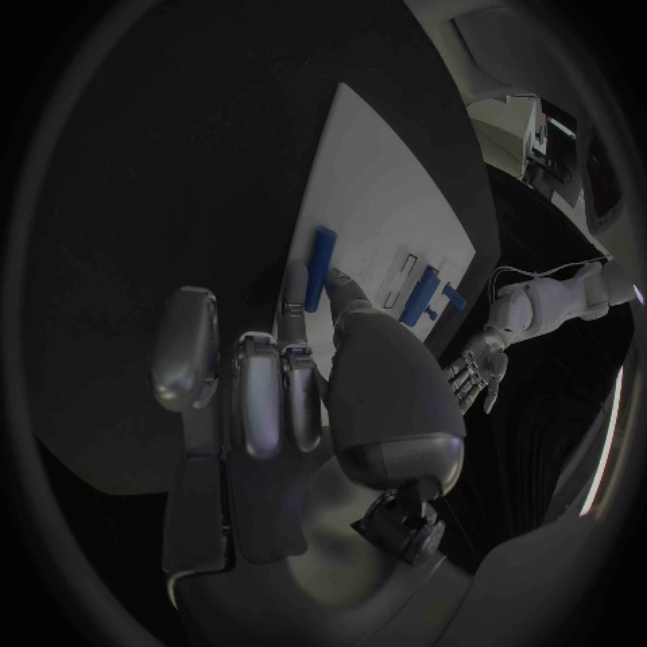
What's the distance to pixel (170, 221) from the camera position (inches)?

~3.0 in

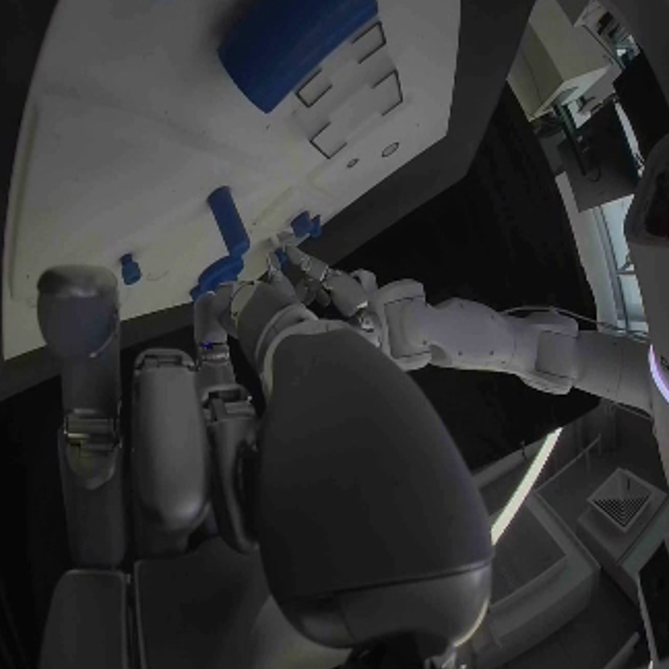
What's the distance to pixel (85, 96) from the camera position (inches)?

~2.4 in

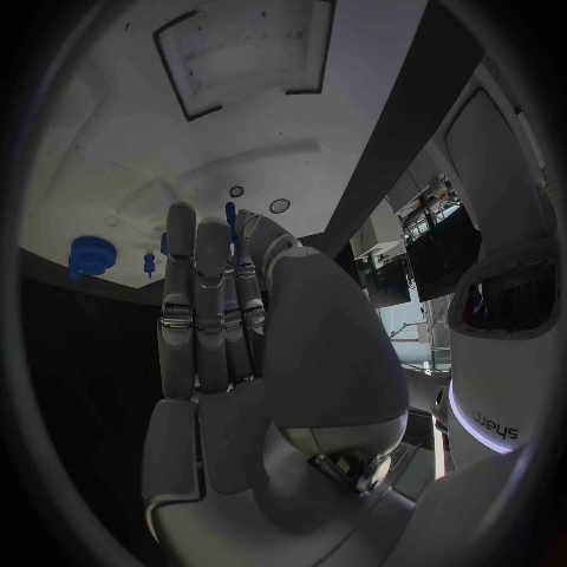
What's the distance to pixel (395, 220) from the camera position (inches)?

~53.5 in

